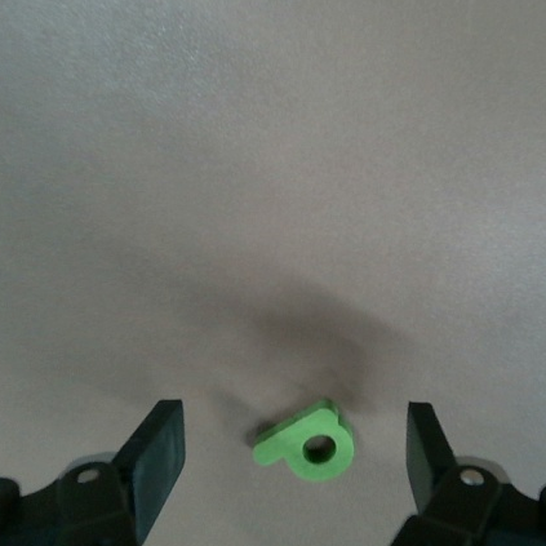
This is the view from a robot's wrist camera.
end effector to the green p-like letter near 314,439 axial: 10 mm.
